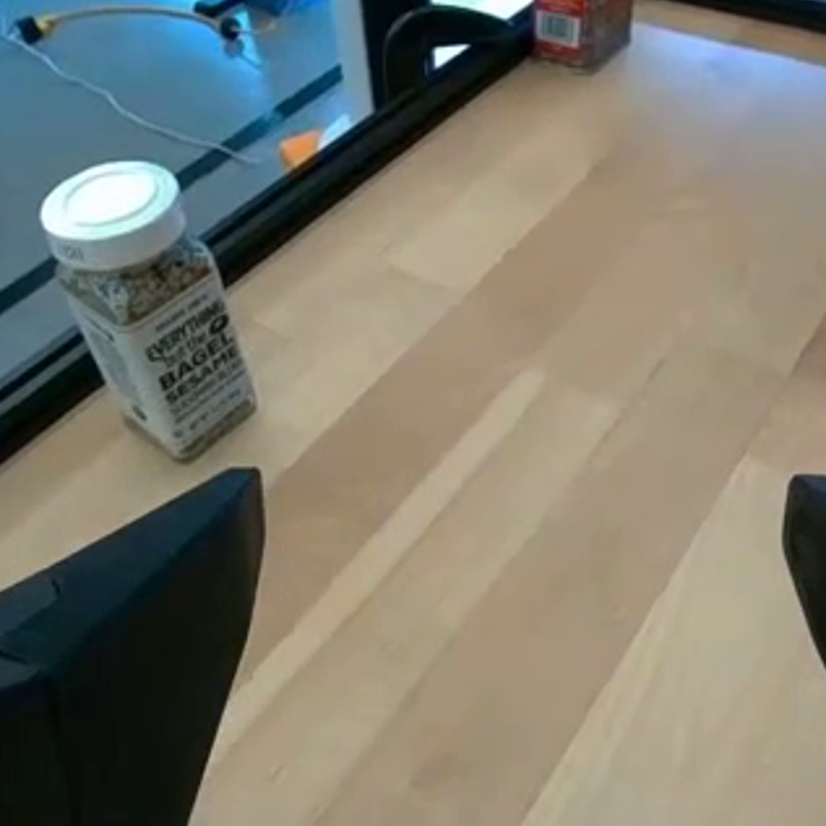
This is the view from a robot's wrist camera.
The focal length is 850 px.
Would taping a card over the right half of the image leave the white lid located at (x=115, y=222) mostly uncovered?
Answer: Yes
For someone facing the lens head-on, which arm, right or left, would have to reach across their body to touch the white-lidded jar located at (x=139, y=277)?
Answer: Left
